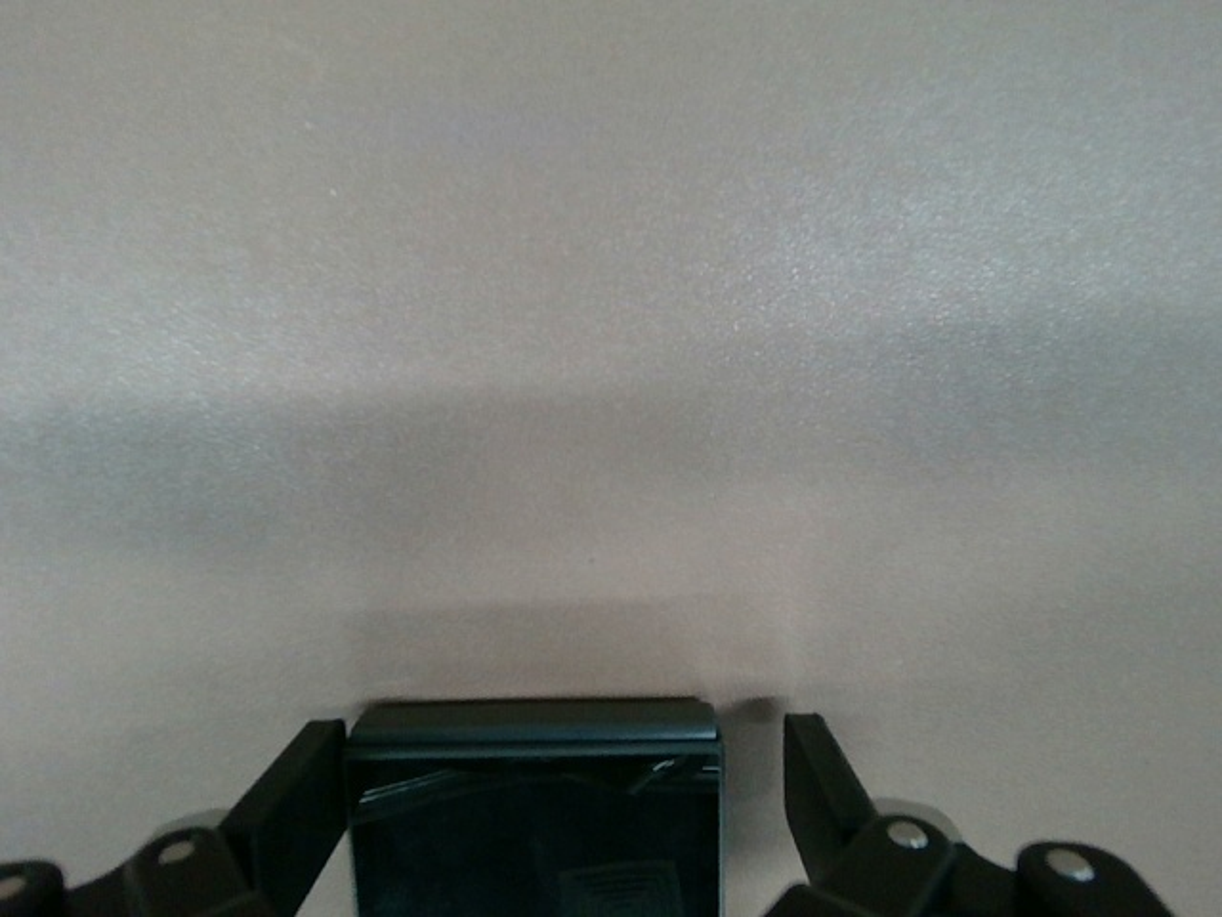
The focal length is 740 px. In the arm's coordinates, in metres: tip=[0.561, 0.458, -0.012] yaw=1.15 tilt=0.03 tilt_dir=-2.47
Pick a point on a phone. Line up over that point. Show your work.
Phone: at (533, 810)
Spot straight below the gripper: (567, 730)
Offset right in the picture ~ -0.004 m
Offset up in the picture ~ -0.004 m
Picture right, in the arm's axes = (cos(yaw), sin(yaw)) = (cos(1.15), sin(1.15)) = (0.408, 0.913)
Picture up, in the arm's axes = (-sin(yaw), cos(yaw)) = (-0.913, 0.408)
Move = offset right * picture right + offset up * picture up = -0.004 * (0.408, 0.913) + (-0.004) * (-0.913, 0.408) = (0.002, -0.005) m
Goal = tip + move = (0.561, 0.458) + (0.002, -0.005) = (0.563, 0.453) m
Distance to move = sqrt(0.002**2 + (-0.005)**2) = 0.005 m
Lined up before the move (within 0.02 m)? 0.005 < 0.02, so yes
